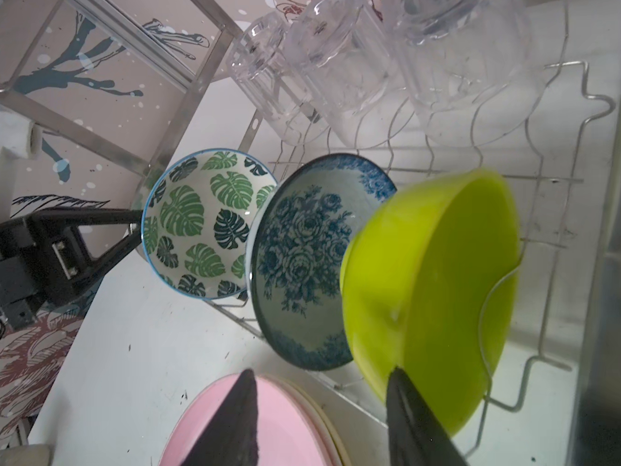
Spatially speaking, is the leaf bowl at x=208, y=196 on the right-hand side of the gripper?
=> no
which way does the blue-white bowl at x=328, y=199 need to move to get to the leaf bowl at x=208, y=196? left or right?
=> left
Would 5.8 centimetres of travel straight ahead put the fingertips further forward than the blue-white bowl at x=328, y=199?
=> no
